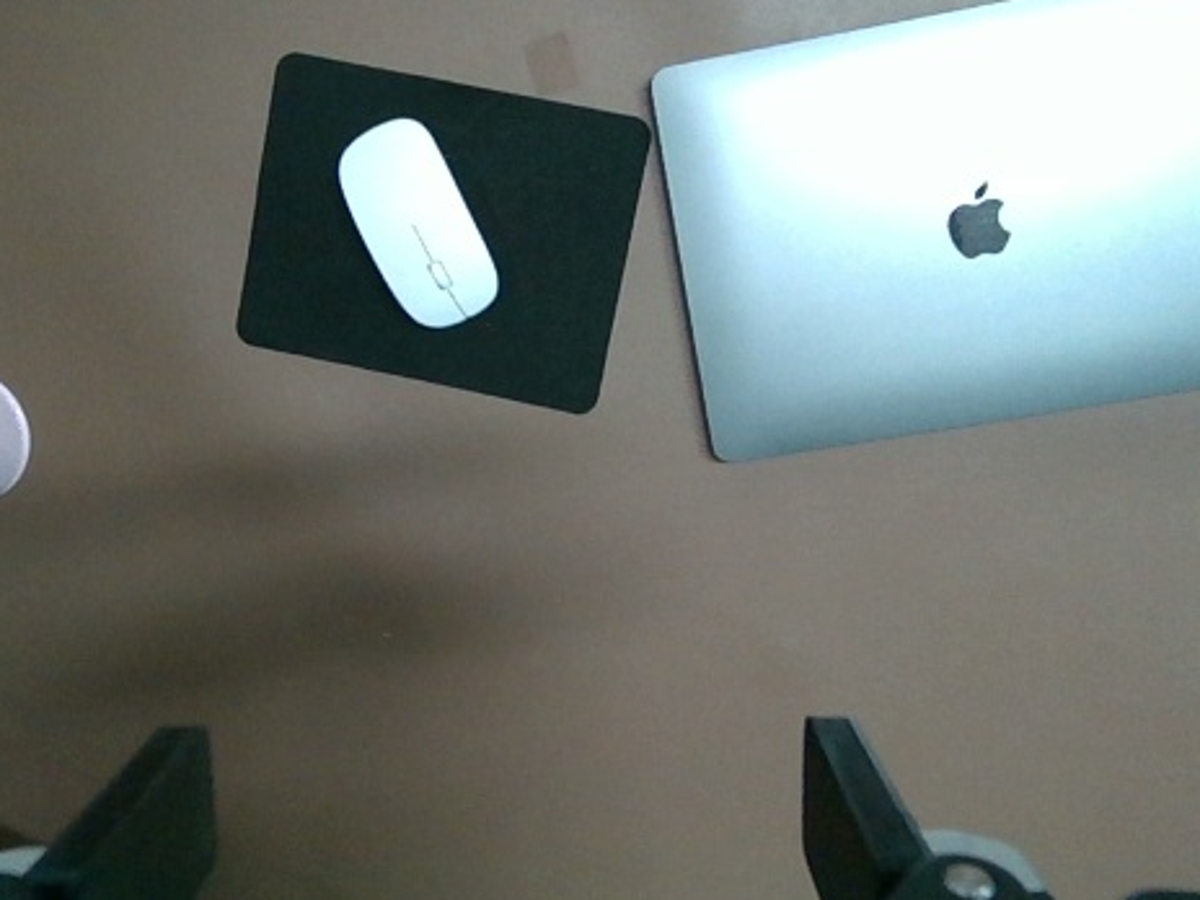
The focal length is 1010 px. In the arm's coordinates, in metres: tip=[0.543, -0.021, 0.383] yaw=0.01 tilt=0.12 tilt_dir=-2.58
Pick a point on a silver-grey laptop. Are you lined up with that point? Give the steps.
Silver-grey laptop: pixel (1009, 210)
Going straight down, the gripper lands at: (632, 371)
Offset right in the image ≈ 0.194 m
Offset up in the image ≈ 0.083 m
Image right, in the arm's axes = (cos(yaw), sin(yaw)) = (cos(0.01), sin(0.01)) = (1.000, 0.010)
Image up, in the arm's axes = (-sin(yaw), cos(yaw)) = (-0.010, 1.000)
Move = offset right × image right + offset up × image up = 0.194 × (1.000, 0.010) + 0.083 × (-0.010, 1.000) = (0.193, 0.085) m
New position = tip + move = (0.543, -0.021) + (0.193, 0.085) = (0.736, 0.064) m
Length of the move = √(0.193² + 0.085²) = 0.211 m
Lined up (within 0.02 m)? 0.211 ≥ 0.02, so no
